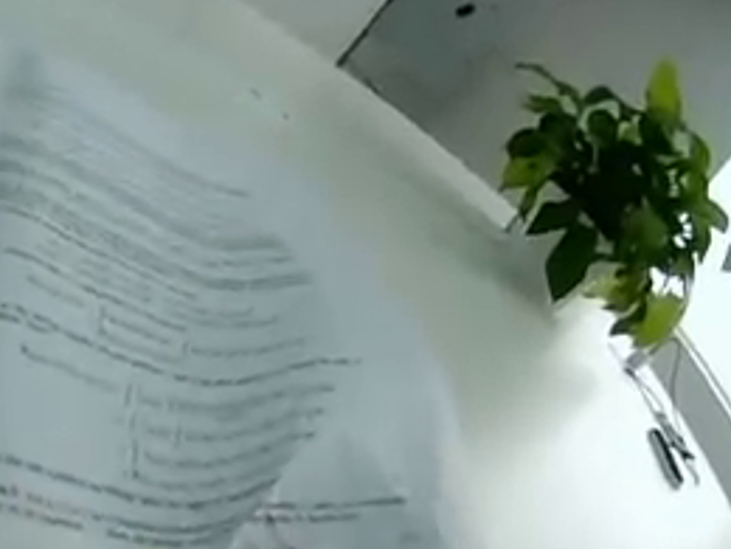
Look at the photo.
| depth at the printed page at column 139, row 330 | 0.17m |
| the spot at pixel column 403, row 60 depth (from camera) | 3.44m |
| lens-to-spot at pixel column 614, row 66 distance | 2.62m |
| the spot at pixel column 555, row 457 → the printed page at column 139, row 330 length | 0.34m |
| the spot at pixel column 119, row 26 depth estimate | 0.41m |
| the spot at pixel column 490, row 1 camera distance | 3.17m |
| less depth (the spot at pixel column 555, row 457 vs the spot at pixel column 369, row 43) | the spot at pixel column 555, row 457 |
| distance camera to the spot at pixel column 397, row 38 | 3.51m |
